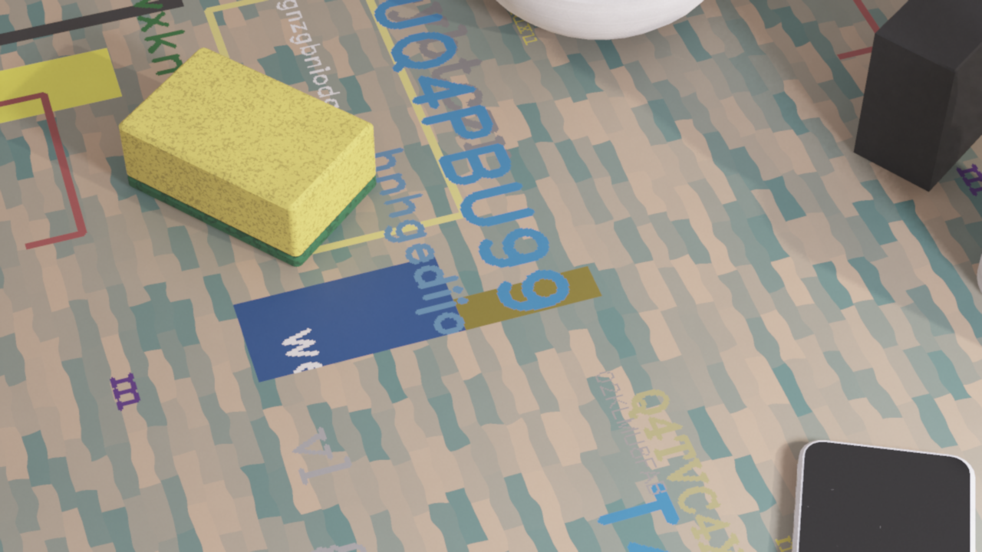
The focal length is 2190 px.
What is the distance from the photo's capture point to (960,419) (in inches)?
35.39

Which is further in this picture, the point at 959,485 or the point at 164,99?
the point at 164,99

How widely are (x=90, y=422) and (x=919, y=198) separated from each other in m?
0.38

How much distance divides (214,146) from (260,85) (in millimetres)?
42

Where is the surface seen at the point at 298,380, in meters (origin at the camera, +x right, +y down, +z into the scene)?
(-0.080, 0.044, 0.912)

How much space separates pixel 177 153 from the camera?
37.26 inches

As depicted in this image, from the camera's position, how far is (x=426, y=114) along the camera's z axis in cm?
101.7

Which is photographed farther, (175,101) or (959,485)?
(175,101)

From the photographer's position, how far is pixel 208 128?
37.61 inches

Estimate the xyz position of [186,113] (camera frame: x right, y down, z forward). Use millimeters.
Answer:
(-134, -72, 962)

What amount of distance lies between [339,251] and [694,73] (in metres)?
0.20

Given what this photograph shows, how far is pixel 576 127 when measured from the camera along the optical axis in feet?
3.32

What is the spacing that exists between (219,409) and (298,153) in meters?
0.12

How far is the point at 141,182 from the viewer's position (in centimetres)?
97.9

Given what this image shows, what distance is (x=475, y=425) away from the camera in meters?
0.90

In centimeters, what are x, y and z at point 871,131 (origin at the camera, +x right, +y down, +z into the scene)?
(17.1, -6.5, 98.4)

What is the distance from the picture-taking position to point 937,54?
3.067ft

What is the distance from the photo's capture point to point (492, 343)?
3.035 feet

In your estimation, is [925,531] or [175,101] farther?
[175,101]

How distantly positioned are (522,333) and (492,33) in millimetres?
189

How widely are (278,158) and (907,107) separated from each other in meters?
0.28
